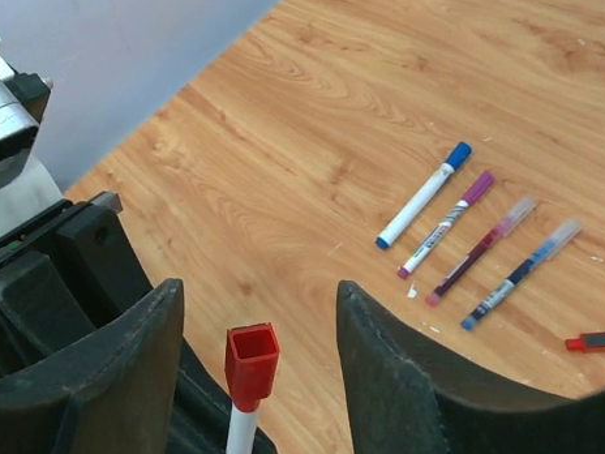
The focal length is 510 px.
Prompt: From this photo, how wide is the red pen cap at <250, 363>?
Response: 15 millimetres

Prompt: Tell me the distance between the camera and the red pen cap at <250, 363>.
Response: 144 millimetres

